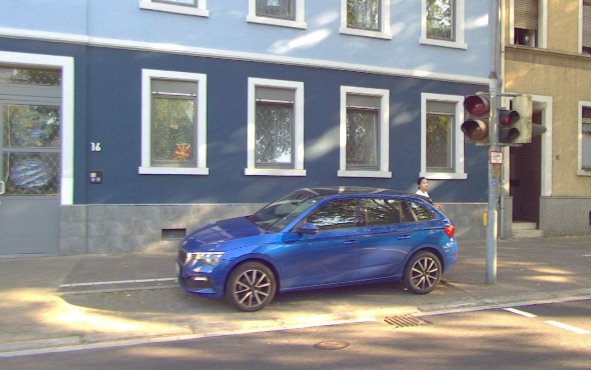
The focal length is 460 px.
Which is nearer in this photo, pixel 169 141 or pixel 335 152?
pixel 169 141

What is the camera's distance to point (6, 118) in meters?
9.04

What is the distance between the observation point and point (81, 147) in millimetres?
9223

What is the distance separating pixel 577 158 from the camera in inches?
526

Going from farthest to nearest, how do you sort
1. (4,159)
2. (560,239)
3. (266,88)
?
(560,239), (266,88), (4,159)

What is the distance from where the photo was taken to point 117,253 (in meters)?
9.12

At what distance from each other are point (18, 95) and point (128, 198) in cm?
281

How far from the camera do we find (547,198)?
1282 cm

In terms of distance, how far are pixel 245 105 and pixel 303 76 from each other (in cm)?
157

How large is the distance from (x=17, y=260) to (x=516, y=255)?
31.4 feet

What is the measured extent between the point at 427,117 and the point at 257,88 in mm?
6584

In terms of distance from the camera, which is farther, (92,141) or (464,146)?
(464,146)

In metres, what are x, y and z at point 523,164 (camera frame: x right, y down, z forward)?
(6.81, -0.60, 13.40)

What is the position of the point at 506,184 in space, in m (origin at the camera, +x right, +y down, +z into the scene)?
(6.37, -0.02, 13.60)

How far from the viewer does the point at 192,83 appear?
32.7 feet

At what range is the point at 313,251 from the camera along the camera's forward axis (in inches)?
239

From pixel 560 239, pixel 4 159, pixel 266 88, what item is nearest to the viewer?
pixel 4 159

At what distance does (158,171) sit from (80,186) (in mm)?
1517

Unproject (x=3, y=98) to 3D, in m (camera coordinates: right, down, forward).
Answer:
(-5.66, -1.61, 8.98)

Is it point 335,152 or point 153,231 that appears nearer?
point 153,231

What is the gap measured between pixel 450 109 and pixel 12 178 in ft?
33.8

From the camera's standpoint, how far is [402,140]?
11475 mm

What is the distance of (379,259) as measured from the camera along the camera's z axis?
21.4 ft
